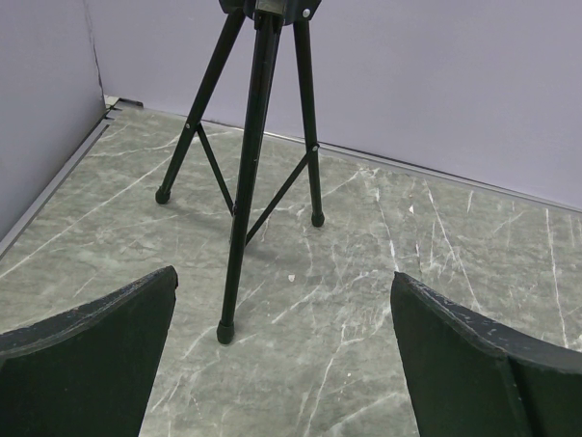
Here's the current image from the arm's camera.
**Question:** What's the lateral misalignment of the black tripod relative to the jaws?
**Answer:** Left: 1.1 centimetres

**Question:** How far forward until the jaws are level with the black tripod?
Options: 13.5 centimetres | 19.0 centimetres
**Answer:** 19.0 centimetres

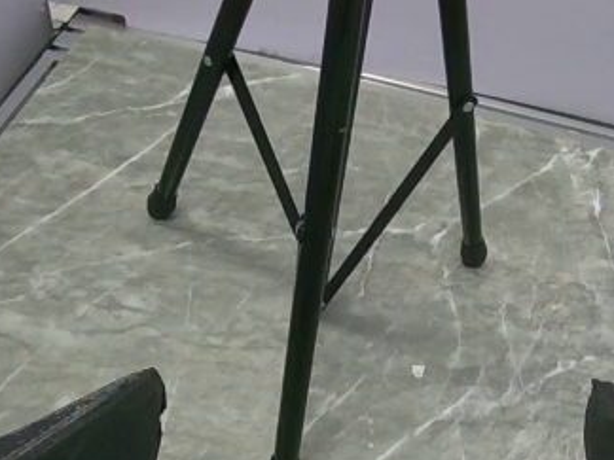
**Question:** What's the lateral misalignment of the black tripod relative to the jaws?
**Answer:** Left: 1.9 centimetres

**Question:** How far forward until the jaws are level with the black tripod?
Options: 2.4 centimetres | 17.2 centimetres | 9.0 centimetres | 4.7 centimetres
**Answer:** 17.2 centimetres

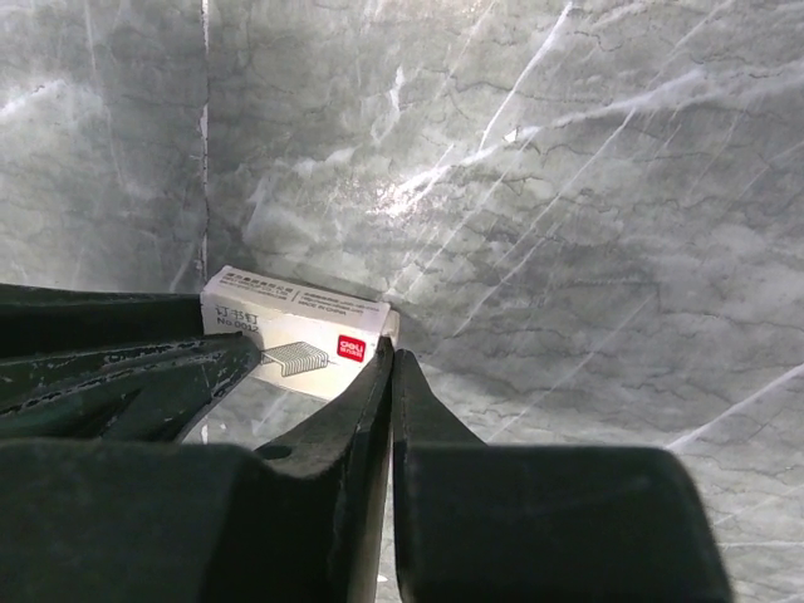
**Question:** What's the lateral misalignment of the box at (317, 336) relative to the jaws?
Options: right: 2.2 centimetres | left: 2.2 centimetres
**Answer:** left: 2.2 centimetres

